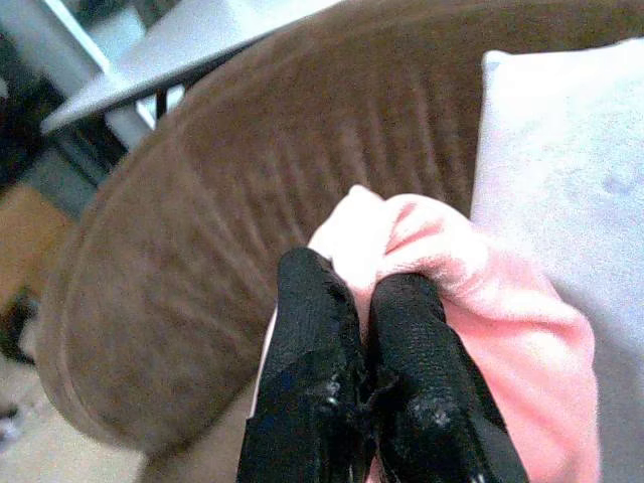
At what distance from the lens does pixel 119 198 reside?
517mm

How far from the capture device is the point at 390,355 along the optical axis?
0.214 feet

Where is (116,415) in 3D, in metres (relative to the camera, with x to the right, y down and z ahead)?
(-0.262, 0.224, 0.512)

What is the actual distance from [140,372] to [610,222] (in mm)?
523

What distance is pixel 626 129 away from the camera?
196 millimetres

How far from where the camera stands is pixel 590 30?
312 millimetres

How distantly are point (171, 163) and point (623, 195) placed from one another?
1.553 ft

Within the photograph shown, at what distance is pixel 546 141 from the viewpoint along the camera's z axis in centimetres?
23.2

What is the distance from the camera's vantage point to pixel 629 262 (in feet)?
0.590

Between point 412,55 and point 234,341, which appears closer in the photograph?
point 412,55

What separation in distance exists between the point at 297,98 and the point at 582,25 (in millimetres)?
270

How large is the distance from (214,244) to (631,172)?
444 mm

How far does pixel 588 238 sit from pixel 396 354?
0.180m

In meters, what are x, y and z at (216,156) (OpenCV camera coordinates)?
(-0.131, -0.100, 0.501)

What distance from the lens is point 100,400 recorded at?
0.499 m

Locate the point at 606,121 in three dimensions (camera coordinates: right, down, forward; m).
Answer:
(0.145, -0.060, 0.207)

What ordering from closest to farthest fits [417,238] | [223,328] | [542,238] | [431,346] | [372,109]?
[431,346] → [417,238] → [542,238] → [372,109] → [223,328]

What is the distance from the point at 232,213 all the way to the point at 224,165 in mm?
61

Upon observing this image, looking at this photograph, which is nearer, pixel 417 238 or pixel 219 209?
pixel 417 238

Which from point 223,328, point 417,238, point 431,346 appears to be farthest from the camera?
point 223,328

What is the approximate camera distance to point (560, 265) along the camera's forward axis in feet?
0.691

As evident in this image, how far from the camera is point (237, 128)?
0.487 m

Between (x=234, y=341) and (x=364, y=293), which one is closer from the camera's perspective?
(x=364, y=293)
